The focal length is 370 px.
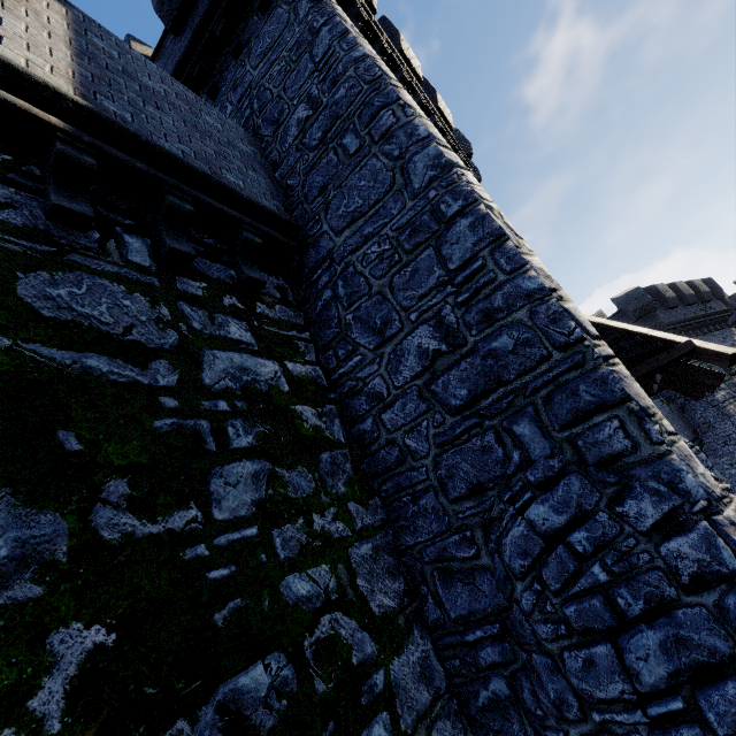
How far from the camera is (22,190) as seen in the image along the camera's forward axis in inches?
130

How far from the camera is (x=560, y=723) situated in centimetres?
310

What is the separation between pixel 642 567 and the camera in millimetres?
2818

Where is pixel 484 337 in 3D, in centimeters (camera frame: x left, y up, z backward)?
(-127, 33, -400)

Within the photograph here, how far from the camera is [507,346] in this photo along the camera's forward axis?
12.6 ft

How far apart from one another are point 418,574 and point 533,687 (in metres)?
1.36

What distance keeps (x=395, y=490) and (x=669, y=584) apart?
2.57 m

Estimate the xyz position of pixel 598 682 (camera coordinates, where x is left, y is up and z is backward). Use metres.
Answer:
(-1.76, -2.40, -2.81)

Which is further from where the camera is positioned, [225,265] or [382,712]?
[225,265]

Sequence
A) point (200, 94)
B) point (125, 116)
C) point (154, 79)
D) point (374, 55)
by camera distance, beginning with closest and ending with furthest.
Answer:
point (125, 116) < point (154, 79) < point (374, 55) < point (200, 94)

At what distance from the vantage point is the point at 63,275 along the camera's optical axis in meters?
3.14

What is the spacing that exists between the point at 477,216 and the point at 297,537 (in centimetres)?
395

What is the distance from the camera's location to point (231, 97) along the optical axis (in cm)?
802

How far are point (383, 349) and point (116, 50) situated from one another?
17.8 ft

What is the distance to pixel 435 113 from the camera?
40.0 ft

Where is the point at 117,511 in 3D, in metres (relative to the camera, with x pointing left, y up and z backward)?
(1.68, -0.96, -2.48)

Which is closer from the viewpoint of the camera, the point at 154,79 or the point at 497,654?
the point at 497,654

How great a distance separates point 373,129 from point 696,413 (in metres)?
25.9

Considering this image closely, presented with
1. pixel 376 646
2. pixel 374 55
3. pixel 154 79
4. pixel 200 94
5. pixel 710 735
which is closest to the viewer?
pixel 710 735

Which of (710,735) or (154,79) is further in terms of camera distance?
(154,79)

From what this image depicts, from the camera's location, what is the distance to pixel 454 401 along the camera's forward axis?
4.12 meters

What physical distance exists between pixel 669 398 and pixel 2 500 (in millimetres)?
29192

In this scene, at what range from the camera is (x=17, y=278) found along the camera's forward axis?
2848 millimetres
